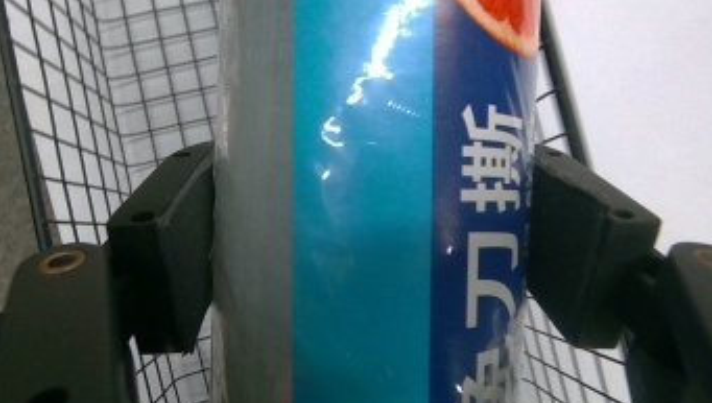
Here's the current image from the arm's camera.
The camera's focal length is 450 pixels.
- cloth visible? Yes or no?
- no
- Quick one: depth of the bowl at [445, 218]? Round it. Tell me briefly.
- No bowl in view, so I can't say.
- Where in the image do you see the tube, and how far from the camera (in mm)?
- [370, 236], 71 mm
